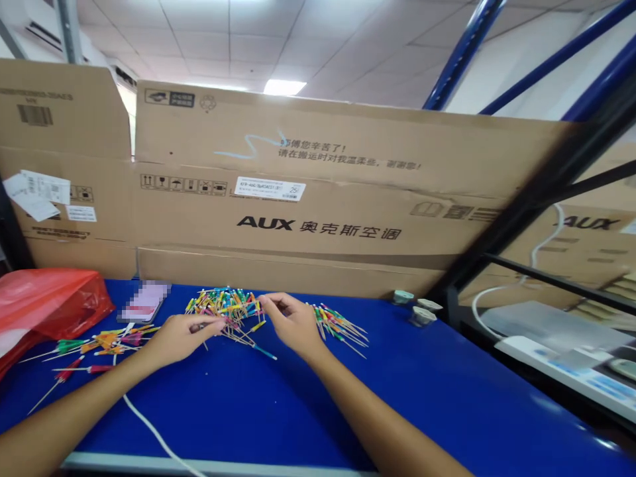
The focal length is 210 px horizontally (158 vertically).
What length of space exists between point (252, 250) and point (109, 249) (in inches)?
14.55

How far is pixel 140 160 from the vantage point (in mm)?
310

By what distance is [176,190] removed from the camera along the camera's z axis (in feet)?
1.22

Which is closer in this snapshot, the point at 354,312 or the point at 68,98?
the point at 68,98

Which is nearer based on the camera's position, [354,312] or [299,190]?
[299,190]

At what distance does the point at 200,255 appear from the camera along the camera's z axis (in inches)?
18.66

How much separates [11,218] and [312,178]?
707 millimetres

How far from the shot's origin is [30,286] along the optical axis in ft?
0.77

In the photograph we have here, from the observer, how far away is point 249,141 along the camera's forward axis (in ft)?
1.30

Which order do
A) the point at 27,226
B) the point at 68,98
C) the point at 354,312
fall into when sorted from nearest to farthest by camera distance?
the point at 68,98 → the point at 27,226 → the point at 354,312

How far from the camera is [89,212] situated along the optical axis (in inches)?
12.18

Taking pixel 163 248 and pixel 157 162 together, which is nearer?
pixel 157 162

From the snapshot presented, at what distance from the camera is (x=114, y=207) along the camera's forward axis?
1.076 ft

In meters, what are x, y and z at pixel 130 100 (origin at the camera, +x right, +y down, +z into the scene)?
(-0.297, -0.320, 0.261)

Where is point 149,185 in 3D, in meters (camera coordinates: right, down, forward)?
(-0.321, -0.146, 0.340)

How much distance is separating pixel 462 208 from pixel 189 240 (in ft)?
2.10

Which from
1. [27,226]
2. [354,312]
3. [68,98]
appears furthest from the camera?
[354,312]

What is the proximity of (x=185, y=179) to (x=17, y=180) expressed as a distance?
36.7 cm

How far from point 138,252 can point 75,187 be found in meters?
0.24

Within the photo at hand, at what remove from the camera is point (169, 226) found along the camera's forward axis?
1.346 feet

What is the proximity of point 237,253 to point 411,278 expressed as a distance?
0.49m

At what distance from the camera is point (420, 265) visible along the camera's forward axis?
0.77m

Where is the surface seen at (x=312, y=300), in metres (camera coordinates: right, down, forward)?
(-0.018, 0.226, 0.653)
